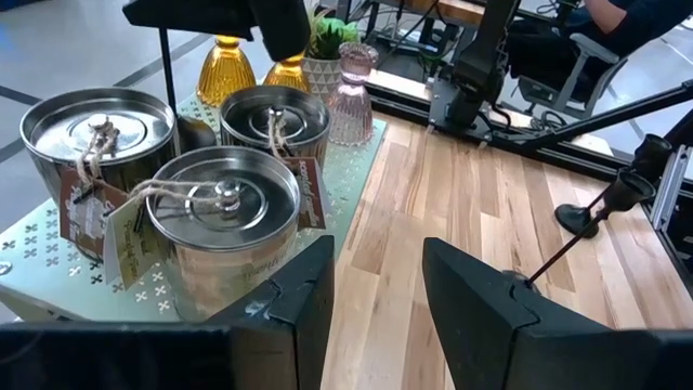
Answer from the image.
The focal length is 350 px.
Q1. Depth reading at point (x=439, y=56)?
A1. 277.5 cm

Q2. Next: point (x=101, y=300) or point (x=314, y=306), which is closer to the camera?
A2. Point (x=314, y=306)

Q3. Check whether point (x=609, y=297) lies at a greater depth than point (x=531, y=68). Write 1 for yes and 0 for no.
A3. 0

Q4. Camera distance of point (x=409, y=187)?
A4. 56.5 cm

